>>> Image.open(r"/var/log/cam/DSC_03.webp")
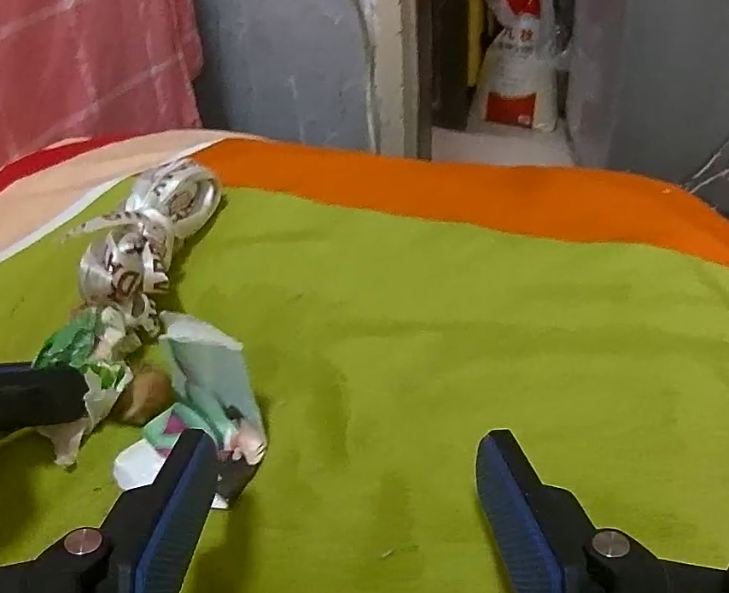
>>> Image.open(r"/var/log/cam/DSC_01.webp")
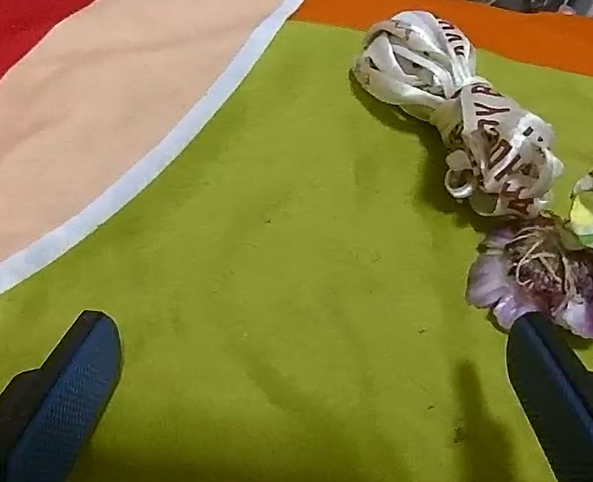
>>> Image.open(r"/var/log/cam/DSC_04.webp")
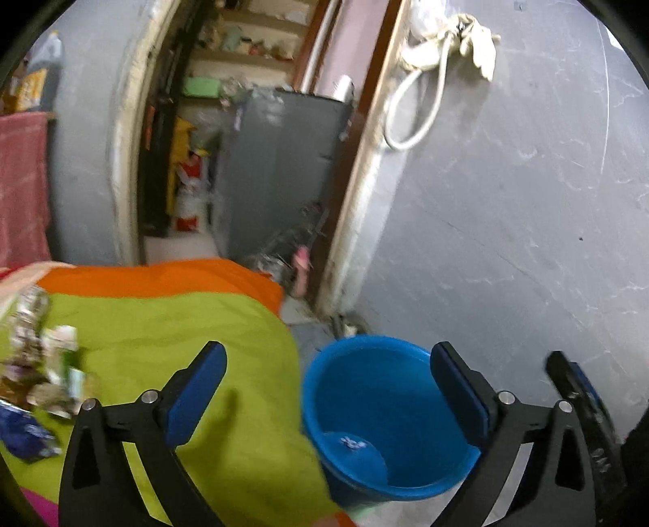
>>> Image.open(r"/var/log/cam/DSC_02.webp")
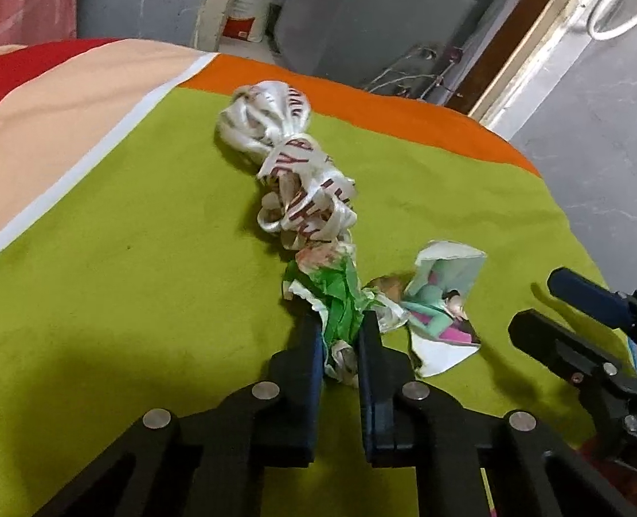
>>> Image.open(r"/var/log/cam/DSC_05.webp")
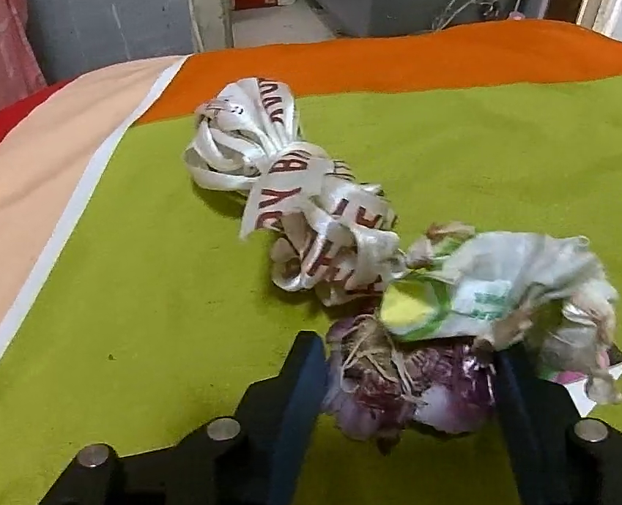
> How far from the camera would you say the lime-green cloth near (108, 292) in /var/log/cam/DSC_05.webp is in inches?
5.3 inches.
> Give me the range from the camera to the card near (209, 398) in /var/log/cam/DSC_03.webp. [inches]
Close to 6.0 inches.
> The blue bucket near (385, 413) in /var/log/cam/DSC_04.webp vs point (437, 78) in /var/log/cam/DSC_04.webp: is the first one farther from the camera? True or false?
False.
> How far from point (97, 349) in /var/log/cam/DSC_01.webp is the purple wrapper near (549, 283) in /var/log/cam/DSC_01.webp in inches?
Around 4.8 inches.
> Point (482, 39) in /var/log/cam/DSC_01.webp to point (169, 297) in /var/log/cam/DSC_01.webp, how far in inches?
Estimated: 7.6 inches.
